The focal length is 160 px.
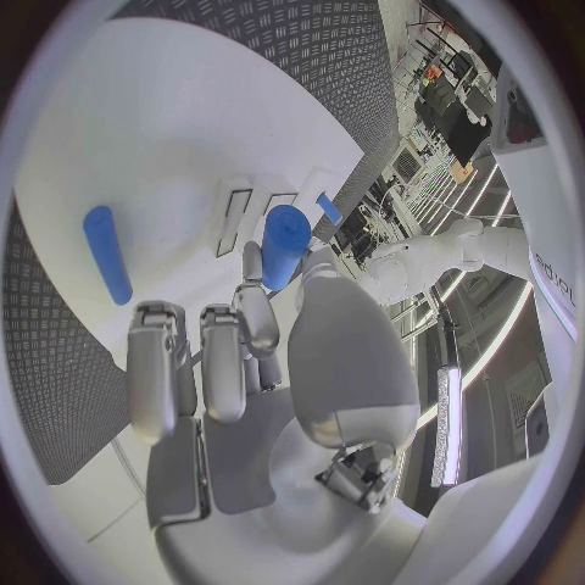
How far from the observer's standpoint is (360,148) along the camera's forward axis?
22.0cm

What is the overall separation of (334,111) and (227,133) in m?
0.116

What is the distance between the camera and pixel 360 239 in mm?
1696

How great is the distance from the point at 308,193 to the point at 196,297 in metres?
0.179

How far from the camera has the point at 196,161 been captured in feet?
0.247

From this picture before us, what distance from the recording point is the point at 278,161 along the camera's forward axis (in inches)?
4.94

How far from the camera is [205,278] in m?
0.168

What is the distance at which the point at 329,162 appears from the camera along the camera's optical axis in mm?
188

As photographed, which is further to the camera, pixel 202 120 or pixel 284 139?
pixel 284 139

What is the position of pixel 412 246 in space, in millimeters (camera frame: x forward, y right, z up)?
(322, 301, 87)

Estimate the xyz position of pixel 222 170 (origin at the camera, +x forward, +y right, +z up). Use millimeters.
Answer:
(93, -43, 65)

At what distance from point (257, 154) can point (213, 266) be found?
101 millimetres

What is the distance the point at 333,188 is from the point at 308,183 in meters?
0.096

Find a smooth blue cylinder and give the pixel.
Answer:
(287,241)

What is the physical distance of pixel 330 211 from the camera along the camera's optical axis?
0.732 ft

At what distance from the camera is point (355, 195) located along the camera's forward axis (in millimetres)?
441

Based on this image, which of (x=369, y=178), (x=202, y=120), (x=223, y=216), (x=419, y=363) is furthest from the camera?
(x=419, y=363)

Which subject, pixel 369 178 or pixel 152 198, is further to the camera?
pixel 369 178
